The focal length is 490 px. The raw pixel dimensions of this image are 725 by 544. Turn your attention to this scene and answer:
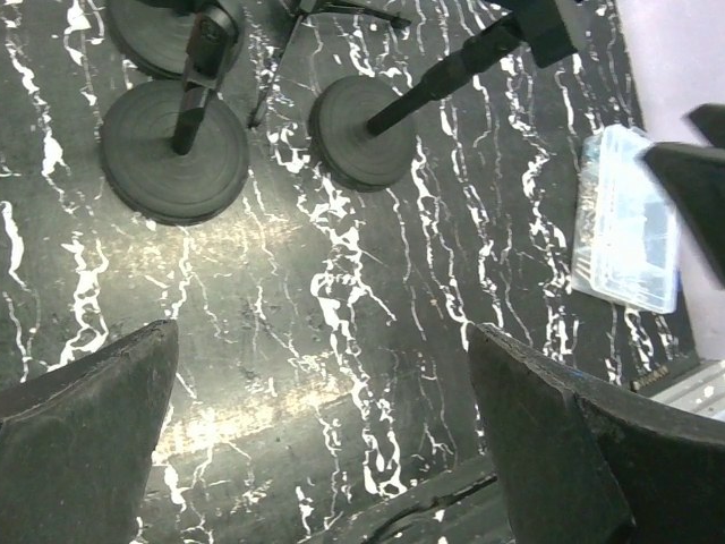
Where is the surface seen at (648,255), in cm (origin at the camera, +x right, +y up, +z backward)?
(35.3, 2.0, -62.7)

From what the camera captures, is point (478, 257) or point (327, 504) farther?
point (478, 257)

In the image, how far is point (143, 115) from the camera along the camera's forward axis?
359 mm

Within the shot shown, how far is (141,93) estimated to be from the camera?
0.36 metres

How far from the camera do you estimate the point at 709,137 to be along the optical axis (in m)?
0.32

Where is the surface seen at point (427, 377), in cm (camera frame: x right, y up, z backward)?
(6.3, -10.3, -48.1)

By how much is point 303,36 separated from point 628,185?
1.393 ft

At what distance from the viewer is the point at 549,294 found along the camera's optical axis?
57.4cm

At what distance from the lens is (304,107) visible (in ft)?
1.46

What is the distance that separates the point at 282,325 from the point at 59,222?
18.8 cm

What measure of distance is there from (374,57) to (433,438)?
379 mm

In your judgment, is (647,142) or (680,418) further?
(647,142)

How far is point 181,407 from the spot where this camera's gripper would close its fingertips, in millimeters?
268

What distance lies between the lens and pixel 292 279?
42.3 cm

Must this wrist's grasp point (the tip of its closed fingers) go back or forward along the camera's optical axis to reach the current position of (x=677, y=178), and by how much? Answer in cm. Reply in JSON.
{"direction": "forward", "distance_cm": 11.1}

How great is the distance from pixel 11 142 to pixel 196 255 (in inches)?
5.96

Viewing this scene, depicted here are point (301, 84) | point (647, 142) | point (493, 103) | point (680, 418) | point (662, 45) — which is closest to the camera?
point (680, 418)

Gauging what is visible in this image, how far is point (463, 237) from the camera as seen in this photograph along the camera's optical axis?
52.1 centimetres

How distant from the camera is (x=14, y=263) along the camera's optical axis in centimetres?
32.3

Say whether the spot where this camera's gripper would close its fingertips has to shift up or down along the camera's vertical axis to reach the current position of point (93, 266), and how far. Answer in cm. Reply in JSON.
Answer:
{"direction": "up", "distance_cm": 2.3}

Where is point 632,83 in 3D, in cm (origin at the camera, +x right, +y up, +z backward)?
(36.9, 25.9, -69.4)

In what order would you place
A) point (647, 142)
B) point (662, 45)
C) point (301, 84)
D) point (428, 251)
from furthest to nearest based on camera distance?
point (662, 45), point (647, 142), point (428, 251), point (301, 84)

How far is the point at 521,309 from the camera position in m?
0.55

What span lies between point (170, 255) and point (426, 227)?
25.0cm

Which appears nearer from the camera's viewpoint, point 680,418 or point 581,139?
point 680,418

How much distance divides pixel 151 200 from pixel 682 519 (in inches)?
14.33

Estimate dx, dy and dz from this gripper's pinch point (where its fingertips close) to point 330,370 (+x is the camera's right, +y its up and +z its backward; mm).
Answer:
(-16, -67, -283)
